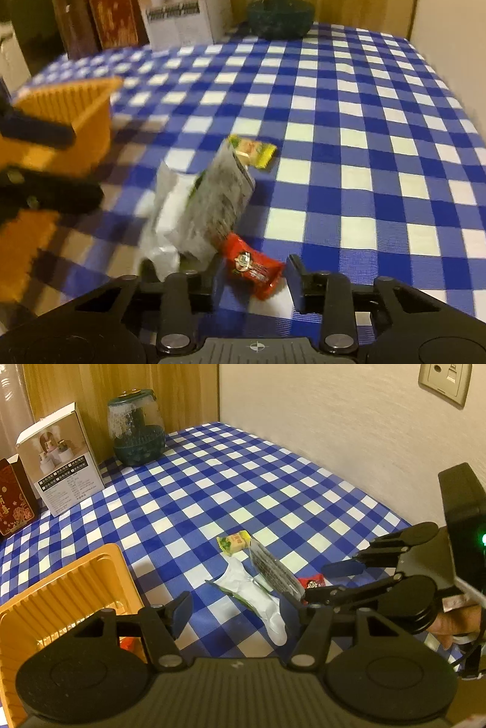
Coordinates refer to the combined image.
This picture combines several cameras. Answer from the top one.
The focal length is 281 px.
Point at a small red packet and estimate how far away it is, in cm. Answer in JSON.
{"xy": [254, 266], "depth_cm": 16.4}
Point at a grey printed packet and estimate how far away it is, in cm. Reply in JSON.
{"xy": [221, 205], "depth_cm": 17.7}
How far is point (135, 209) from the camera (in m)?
0.22
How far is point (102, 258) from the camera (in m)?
0.19
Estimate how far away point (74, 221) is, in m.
0.22
